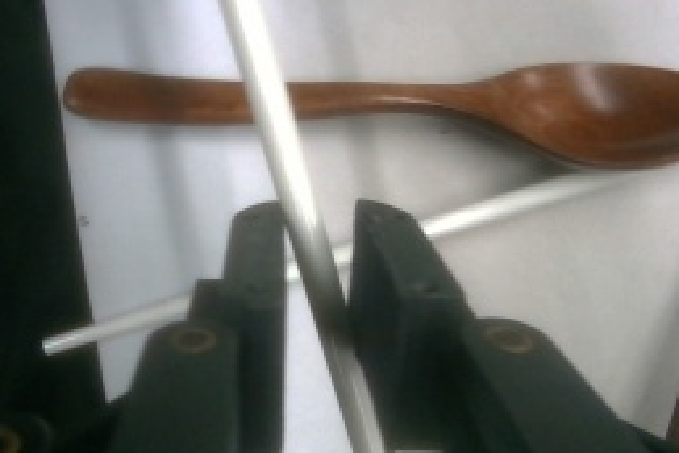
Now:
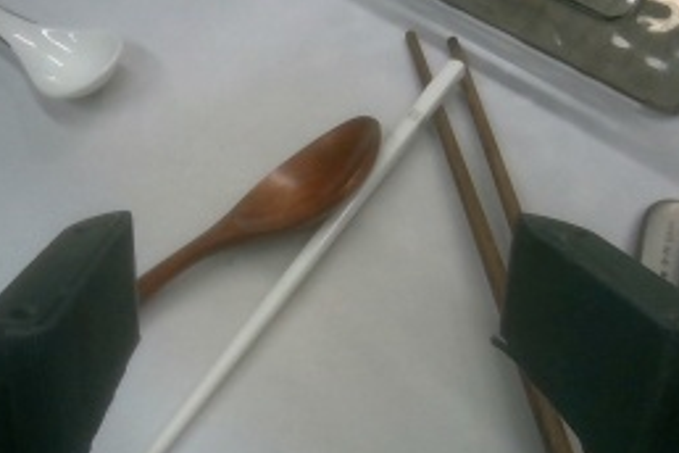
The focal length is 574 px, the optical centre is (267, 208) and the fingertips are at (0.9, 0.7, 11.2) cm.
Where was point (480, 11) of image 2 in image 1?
out of view
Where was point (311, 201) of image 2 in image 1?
[591, 138]
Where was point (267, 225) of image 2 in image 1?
[519, 124]
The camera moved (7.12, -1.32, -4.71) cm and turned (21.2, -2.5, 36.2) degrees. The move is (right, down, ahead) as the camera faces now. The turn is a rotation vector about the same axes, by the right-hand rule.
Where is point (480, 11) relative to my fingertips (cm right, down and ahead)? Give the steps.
Same point in image 1: out of view, so can't triangulate
Depth ≈ 25.0 cm
Right of the camera = (x - centre x) · depth / focal length = (480 - 267) · 25.0 / 574 = 9.3 cm
Down from the camera = (y - centre y) · depth / focal length = (11 - 208) · 25.0 / 574 = -8.6 cm
From the fingertips = (right, down, depth) - fingertips = (9.3, -8.6, 25.0) - (0.9, 0.7, 11.2) = (8.4, -9.3, 13.8) cm
If I closed now, would that point be between the fingertips? no
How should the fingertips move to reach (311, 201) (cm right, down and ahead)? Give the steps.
Same point in image 1: (591, 138)
Lens distortion: small
Without the rotation = (591, 138) rotated by (-21.2, 2.5, -36.2) degrees = (571, 154)
Shift in x = 571 - 311 = 260 px
Pixels from centre = 571 - 267 = 304 px
Depth = (focal length · move right - pixels from centre · move ahead) / shift = (574 · 7.12 - 304 · (-4.71)) / 260 = (4086.88 - (-1431.84)) / 260 = 5518.72 / 260 = 21.2 cm
Right of the camera = (x - centre x) · depth / focal length = (311 - 267) · 21.2 / 574 = 1.6 cm
Down from the camera = (y - centre y) · depth / focal length = (201 - 208) · 21.2 / 574 = -0.3 cm
From the fingertips = (right, down, depth) - fingertips = (1.6, -0.3, 21.2) - (0.9, 0.7, 11.2) = (0.7, -1.0, 10.0) cm
If I closed now, would that point be between the fingertips? no
